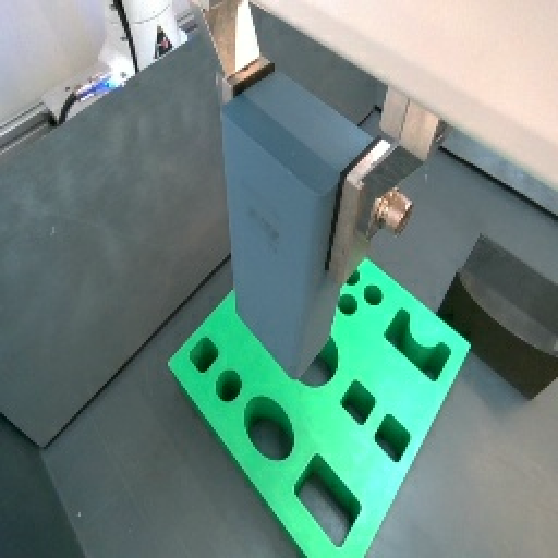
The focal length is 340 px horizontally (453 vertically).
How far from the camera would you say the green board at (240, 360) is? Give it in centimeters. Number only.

36.1

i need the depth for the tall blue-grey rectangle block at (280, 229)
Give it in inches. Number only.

5.5

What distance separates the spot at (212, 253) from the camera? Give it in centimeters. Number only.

47.6

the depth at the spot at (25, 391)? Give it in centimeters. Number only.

35.0

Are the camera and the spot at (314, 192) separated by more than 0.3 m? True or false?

False

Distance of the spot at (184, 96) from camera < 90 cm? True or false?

True

